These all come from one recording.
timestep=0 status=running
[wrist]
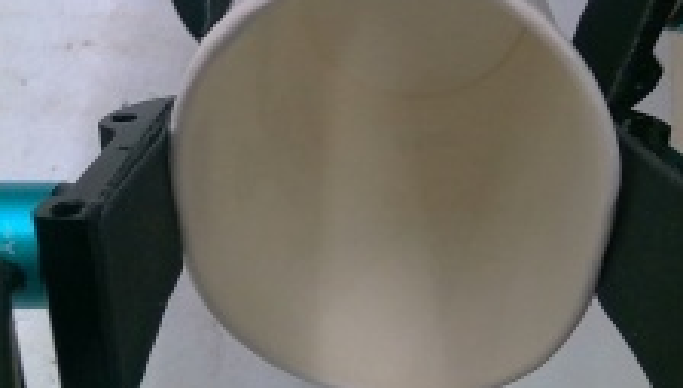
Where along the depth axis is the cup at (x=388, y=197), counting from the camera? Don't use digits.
thirteen centimetres

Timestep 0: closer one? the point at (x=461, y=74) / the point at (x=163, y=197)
the point at (x=163, y=197)

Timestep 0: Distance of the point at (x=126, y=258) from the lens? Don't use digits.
eight centimetres

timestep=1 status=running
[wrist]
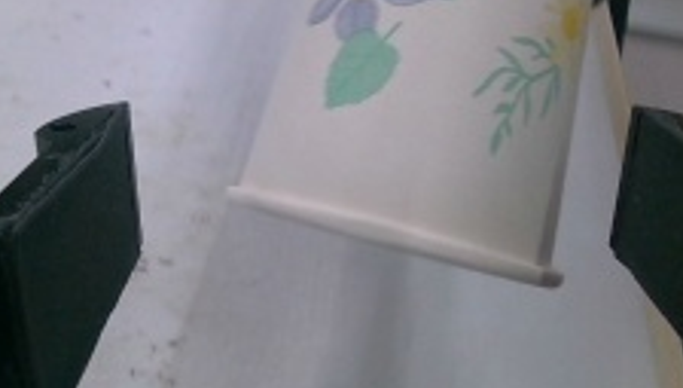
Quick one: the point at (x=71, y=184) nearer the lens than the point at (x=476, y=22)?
yes

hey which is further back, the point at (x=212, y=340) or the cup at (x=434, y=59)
the point at (x=212, y=340)

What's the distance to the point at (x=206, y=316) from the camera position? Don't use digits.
twenty-one centimetres

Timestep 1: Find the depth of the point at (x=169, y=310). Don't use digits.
twenty-one centimetres

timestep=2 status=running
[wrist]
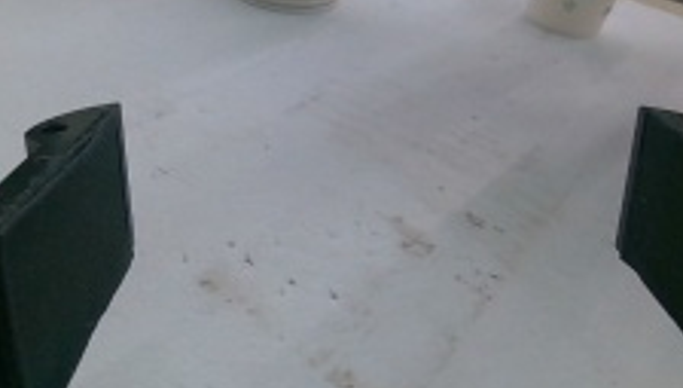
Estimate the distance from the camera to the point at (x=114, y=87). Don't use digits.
twenty-nine centimetres

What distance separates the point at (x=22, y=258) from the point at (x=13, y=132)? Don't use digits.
twenty-one centimetres

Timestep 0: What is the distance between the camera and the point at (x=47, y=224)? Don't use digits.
seven centimetres

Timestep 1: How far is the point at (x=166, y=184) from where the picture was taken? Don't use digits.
twenty-three centimetres

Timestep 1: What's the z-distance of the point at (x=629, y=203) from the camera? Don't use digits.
eleven centimetres

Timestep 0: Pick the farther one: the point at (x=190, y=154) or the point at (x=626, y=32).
the point at (x=626, y=32)

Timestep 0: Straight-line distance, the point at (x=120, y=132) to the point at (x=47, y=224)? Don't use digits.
two centimetres

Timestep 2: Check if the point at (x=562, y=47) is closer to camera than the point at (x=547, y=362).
no

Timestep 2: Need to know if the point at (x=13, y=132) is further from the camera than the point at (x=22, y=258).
yes

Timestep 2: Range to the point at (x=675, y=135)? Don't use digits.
nine centimetres

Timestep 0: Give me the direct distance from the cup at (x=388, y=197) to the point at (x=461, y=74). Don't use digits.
four centimetres

